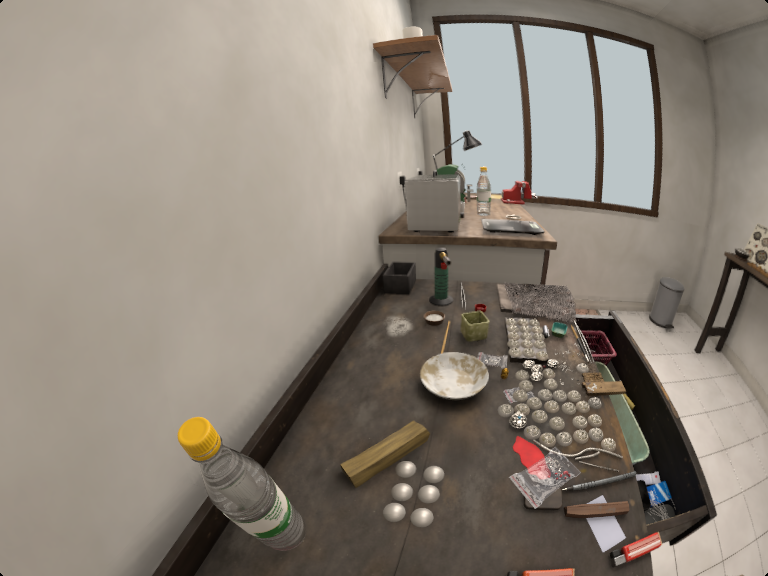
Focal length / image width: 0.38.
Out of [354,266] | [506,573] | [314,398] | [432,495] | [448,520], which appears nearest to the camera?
[506,573]

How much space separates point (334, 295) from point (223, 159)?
425 mm

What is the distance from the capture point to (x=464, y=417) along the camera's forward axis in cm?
41.3

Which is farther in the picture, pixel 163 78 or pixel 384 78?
pixel 384 78

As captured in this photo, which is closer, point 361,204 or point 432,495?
point 432,495

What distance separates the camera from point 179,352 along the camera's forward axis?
27.6 centimetres

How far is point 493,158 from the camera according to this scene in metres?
1.83

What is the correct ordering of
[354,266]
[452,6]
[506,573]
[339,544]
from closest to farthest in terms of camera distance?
1. [506,573]
2. [339,544]
3. [354,266]
4. [452,6]

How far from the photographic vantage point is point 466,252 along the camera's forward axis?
3.046 feet

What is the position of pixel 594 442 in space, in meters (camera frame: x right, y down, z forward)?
(0.321, 0.236, 0.312)

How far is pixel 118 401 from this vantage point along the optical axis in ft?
0.62

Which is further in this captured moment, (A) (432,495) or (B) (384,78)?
(B) (384,78)

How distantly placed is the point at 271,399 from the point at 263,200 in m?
0.34

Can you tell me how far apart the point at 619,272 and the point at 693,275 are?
941 millimetres

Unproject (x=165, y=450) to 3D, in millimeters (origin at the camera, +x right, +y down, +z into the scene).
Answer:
(-261, 194, 235)

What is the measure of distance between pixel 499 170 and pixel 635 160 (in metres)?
1.17

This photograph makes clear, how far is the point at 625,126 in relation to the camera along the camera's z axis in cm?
137.3

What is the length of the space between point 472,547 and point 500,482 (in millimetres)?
100

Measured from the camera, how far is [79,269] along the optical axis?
0.506ft

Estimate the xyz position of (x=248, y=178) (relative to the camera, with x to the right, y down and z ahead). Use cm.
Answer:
(-20.2, -16.3, 37.5)

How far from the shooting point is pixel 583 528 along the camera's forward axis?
202 mm

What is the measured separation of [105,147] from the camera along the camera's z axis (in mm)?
158

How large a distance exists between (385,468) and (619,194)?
2.42 meters
